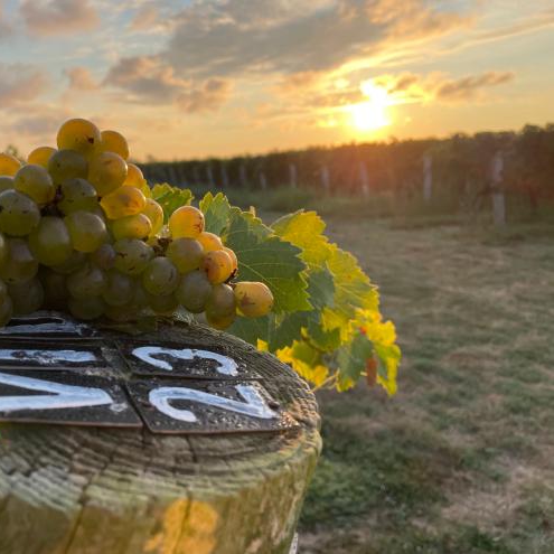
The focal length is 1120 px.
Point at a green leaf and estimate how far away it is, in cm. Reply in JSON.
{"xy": [268, 261], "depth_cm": 44.4}
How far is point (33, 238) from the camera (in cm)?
36.6
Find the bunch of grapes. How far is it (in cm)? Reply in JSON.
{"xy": [56, 246], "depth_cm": 36.3}
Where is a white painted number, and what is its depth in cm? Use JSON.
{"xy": [212, 400], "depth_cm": 34.5}
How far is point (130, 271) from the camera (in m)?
0.381
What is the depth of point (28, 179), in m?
0.364
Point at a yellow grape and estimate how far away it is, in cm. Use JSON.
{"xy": [123, 203], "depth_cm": 38.1}
